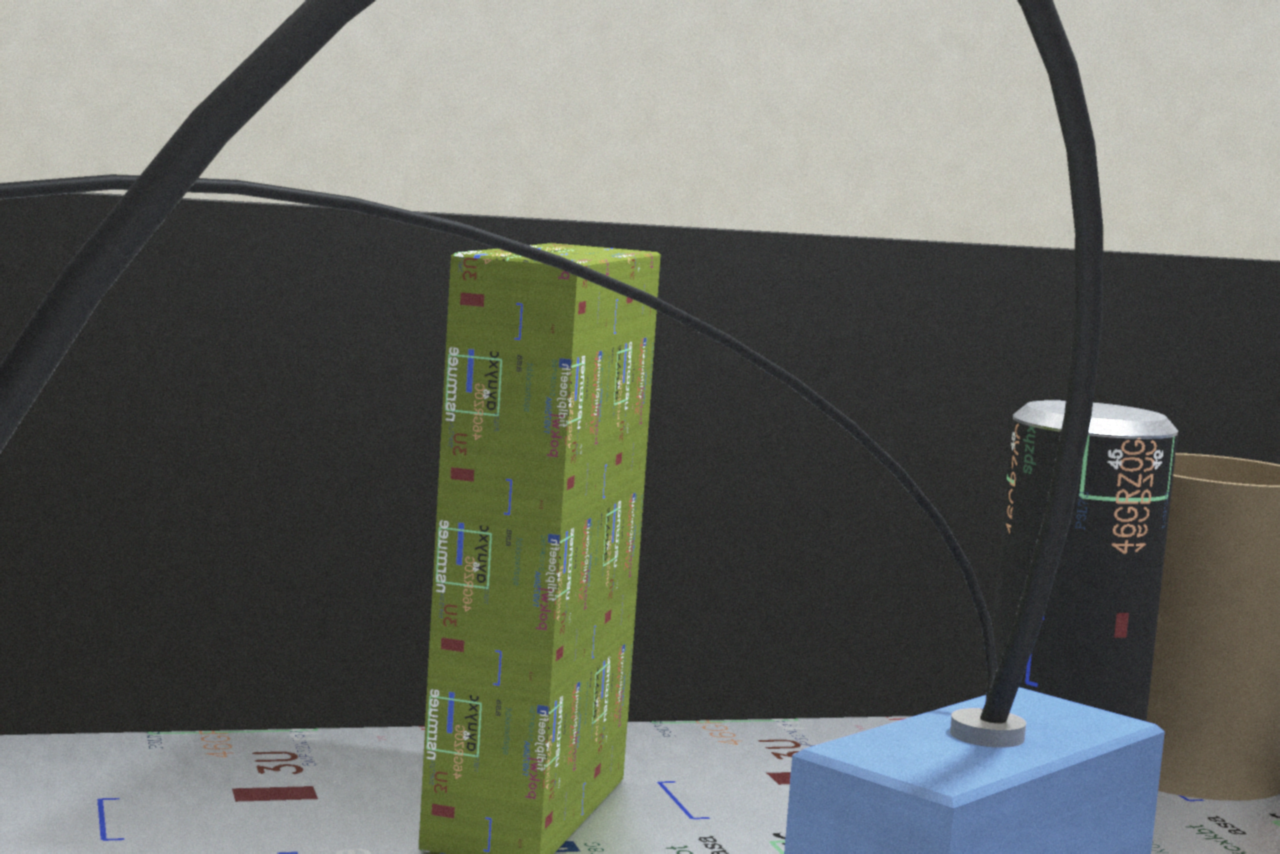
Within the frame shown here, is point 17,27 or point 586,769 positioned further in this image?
point 17,27

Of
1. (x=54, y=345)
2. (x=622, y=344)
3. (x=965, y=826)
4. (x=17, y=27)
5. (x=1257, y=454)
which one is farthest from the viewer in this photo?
(x=17, y=27)

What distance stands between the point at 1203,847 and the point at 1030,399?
543 mm

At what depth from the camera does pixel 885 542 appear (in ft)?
3.740

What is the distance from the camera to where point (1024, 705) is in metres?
0.584

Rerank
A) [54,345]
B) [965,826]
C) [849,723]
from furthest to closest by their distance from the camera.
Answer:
[849,723]
[965,826]
[54,345]

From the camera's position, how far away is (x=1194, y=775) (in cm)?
68.2

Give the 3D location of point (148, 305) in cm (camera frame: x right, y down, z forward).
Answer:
(-24.9, -6.2, 100.0)

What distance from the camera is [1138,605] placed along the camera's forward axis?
636 millimetres

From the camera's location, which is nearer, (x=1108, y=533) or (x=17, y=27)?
(x=1108, y=533)

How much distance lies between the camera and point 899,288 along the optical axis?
111.8 cm

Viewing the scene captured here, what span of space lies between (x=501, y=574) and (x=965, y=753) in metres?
0.139

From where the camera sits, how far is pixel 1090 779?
0.545 metres

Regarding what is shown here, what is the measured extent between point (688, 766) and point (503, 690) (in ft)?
0.429

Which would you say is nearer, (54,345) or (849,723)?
(54,345)

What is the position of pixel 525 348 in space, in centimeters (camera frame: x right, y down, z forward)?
(-3.2, -2.2, 55.4)

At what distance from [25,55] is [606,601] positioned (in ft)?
7.494

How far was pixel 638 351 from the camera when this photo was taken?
620mm

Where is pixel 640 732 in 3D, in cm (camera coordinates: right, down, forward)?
(0.0, 11.0, 71.4)

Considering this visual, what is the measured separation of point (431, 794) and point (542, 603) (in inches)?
2.69

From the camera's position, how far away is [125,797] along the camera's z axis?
24.02 inches

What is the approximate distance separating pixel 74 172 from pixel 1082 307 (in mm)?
2417

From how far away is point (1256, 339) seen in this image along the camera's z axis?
3.905 feet
